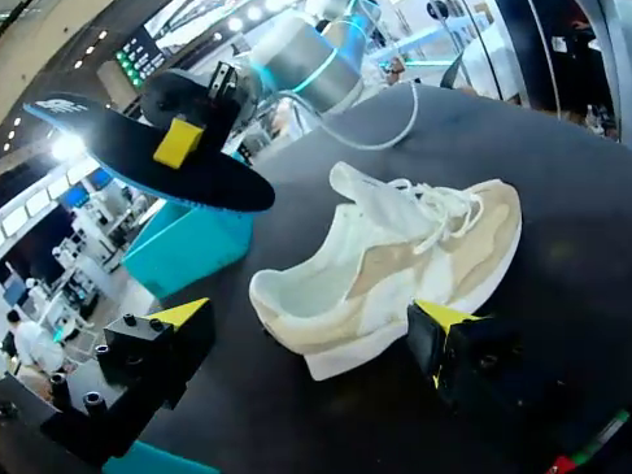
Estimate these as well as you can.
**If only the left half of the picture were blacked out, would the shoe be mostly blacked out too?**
no

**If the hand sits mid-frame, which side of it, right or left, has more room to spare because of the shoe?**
left

